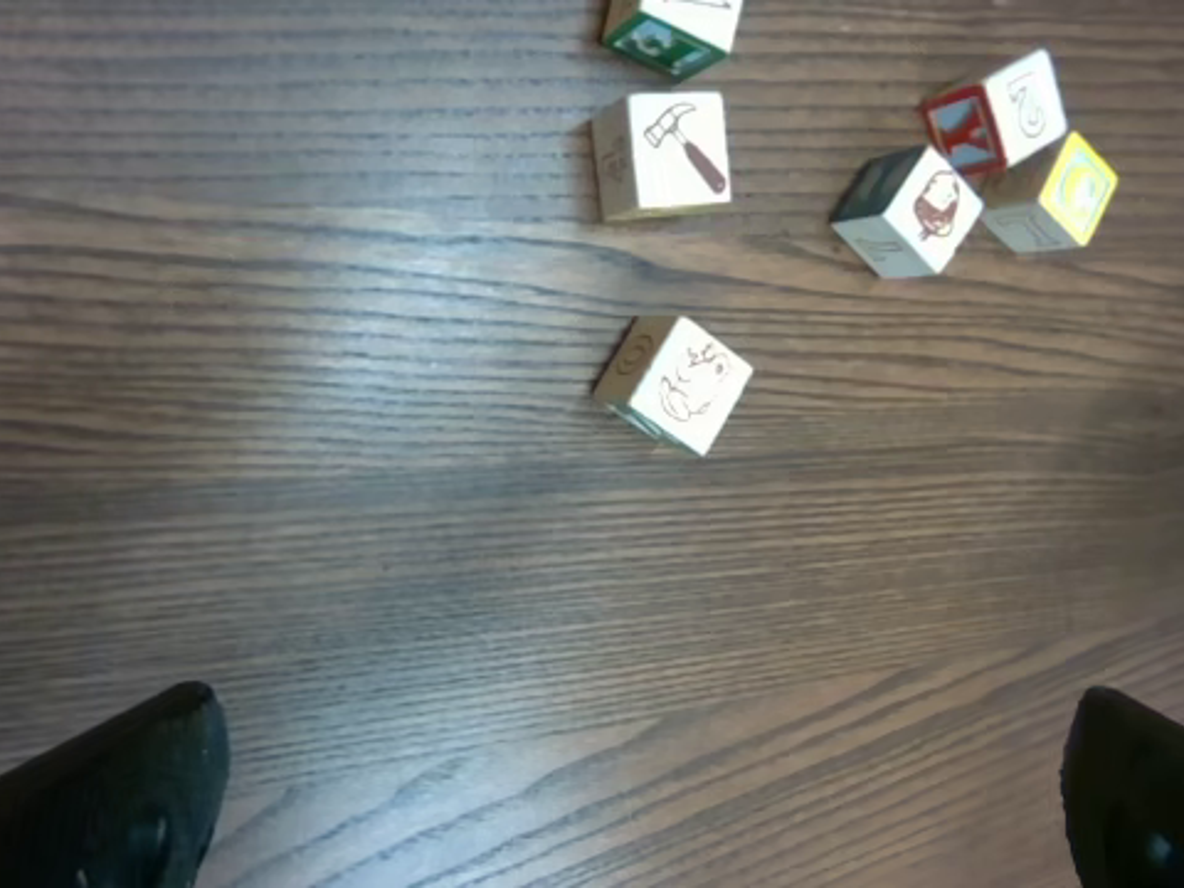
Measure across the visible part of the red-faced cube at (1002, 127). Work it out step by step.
Actual span ≈ 2.9 cm
Edge pixels: (982, 79), (1017, 160)
Span in the image = sqrt((1017 - 982)^2 + (160 - 79)^2) = 88 px
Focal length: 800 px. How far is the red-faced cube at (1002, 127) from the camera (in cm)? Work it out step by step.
Distance = focal length * actual span / span in the image = 800 * 2.9 / 88 = 26.4 cm
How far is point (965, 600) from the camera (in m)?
0.326
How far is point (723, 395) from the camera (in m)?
0.234
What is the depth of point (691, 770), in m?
0.284
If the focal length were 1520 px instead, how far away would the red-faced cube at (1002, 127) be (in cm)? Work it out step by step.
Distance = focal length * actual span / span in the image = 1520 * 2.9 / 88 = 50.1 cm
